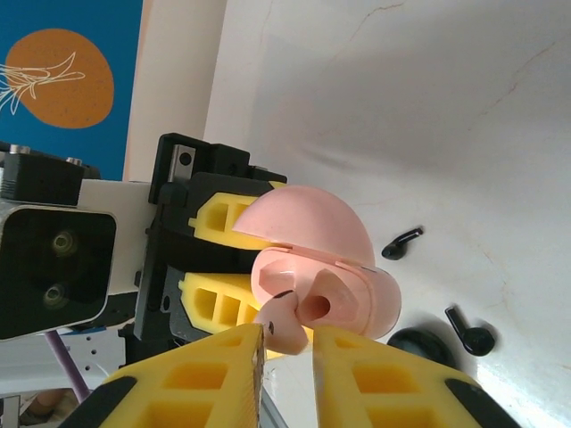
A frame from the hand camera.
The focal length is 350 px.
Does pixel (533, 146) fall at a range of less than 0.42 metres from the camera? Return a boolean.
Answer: true
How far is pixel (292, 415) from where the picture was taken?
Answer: 36.0 centimetres
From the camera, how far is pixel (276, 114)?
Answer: 43.7 centimetres
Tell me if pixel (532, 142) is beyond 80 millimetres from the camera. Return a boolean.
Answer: true
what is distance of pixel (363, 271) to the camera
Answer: 9.4 centimetres
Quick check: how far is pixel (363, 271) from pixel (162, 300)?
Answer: 9.4 centimetres
